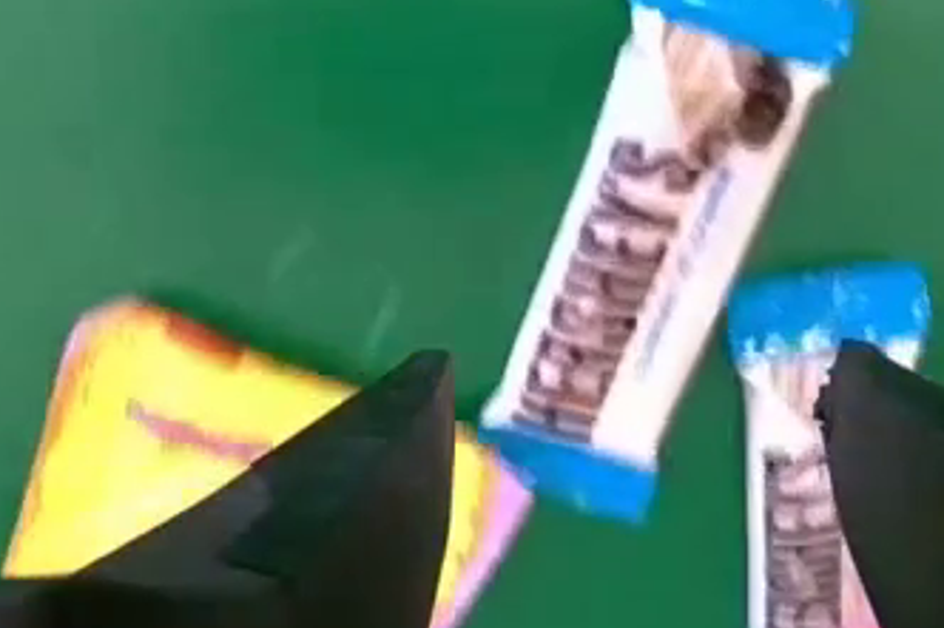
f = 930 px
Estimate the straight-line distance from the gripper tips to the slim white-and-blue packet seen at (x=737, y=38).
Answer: 5.2 centimeters.
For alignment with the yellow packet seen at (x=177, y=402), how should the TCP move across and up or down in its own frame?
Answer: Left: 7.0 centimeters / down: 2.0 centimeters.
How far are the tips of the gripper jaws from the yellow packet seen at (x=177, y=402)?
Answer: 7.8 centimeters.
